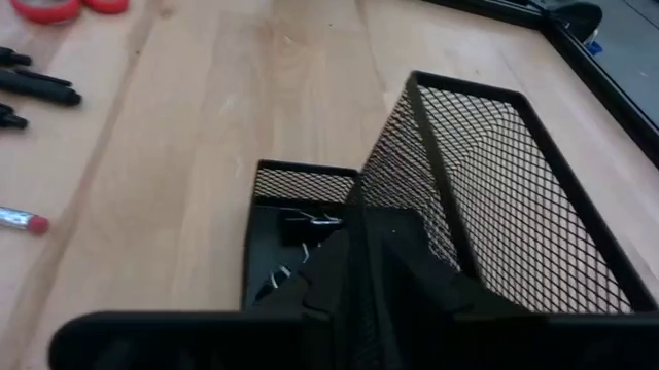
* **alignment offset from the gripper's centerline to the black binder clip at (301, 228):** left 2.7 cm, down 3.0 cm
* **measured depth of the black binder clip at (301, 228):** 18.1 cm
